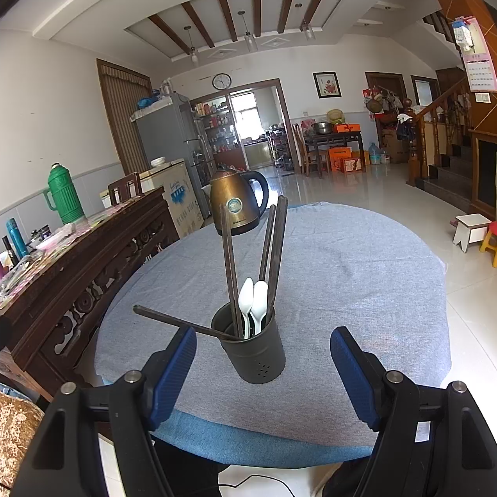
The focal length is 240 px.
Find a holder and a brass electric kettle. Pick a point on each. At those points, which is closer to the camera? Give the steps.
Holder: at (257, 358), depth ≈ 28.2 cm
Brass electric kettle: at (232, 189), depth ≈ 75.9 cm
Compare the depths: 28.2 < 75.9
Closer to the camera: holder
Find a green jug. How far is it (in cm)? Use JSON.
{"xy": [66, 201], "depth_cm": 82.7}
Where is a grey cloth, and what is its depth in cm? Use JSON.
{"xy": [353, 268], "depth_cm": 49.4}
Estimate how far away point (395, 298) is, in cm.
38.6
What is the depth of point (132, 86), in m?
2.420
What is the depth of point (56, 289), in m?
0.423
